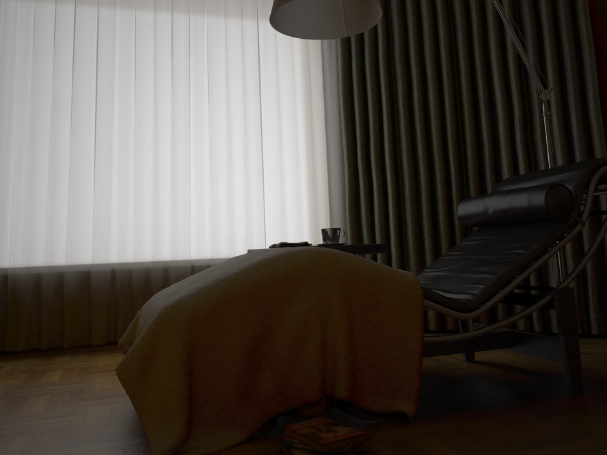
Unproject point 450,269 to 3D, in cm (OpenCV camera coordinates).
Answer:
(58, 16, 226)

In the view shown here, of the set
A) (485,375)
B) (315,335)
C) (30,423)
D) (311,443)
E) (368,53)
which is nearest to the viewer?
(311,443)

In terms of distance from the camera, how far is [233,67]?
3.56 meters

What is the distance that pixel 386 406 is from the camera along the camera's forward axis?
5.59ft

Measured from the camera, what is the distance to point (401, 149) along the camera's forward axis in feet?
11.3

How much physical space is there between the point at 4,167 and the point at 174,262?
1.07 m

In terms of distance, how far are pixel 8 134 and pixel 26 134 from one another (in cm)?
9

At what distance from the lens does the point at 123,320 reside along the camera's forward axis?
3280 millimetres

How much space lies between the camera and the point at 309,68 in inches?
145

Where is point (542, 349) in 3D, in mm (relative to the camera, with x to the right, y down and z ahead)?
(844, 428, 2073)

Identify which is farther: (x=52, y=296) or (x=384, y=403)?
(x=52, y=296)

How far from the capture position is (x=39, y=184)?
319cm

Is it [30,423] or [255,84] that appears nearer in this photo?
[30,423]

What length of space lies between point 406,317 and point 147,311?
81 cm

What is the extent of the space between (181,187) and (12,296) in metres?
1.07

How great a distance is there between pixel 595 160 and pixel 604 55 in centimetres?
143

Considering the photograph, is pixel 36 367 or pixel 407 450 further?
pixel 36 367

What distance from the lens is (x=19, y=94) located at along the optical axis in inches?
124

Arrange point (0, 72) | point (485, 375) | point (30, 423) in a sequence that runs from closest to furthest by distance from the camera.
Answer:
point (30, 423) < point (485, 375) < point (0, 72)

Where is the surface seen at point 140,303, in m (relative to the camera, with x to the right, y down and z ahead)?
(-0.92, 0.43, 3.30)

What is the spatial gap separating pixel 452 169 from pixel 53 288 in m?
2.35

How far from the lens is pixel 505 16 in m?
2.59

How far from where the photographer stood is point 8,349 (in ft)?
10.2
